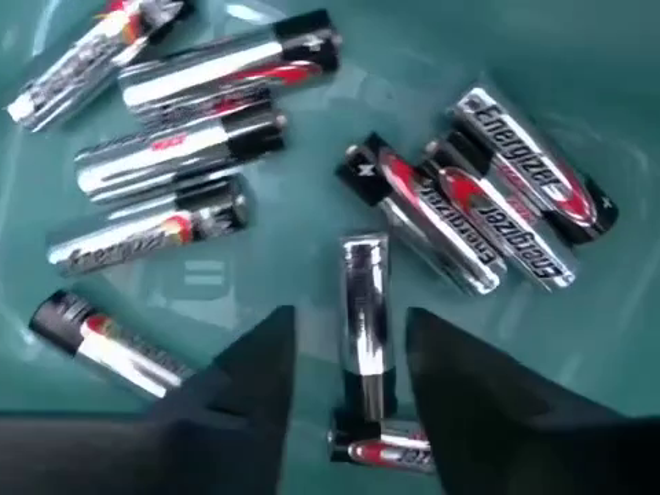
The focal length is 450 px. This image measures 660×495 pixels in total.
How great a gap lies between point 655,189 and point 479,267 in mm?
55

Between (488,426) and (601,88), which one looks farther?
(601,88)

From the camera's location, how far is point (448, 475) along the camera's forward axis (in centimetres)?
8.1

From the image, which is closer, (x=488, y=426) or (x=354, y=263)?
(x=488, y=426)

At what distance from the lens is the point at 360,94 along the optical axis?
117 mm

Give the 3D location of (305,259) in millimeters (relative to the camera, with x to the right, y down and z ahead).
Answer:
(-7, 3, 126)

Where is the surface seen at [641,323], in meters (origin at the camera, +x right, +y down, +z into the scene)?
(0.087, 0.021, 0.126)

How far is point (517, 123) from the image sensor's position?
11.1 cm

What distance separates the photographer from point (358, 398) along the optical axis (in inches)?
4.79

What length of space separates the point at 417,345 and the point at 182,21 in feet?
0.310

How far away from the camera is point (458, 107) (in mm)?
111

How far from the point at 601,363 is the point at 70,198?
15.9cm

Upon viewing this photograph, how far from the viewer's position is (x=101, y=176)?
0.362ft

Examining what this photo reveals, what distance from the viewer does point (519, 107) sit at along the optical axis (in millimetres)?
118

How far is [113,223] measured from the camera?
0.374 ft

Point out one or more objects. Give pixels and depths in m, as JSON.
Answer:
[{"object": "silver battery", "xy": [366, 310], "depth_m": 0.115}]

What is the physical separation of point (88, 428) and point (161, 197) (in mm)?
88

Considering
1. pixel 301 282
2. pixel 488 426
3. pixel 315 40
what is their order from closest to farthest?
pixel 488 426 < pixel 315 40 < pixel 301 282
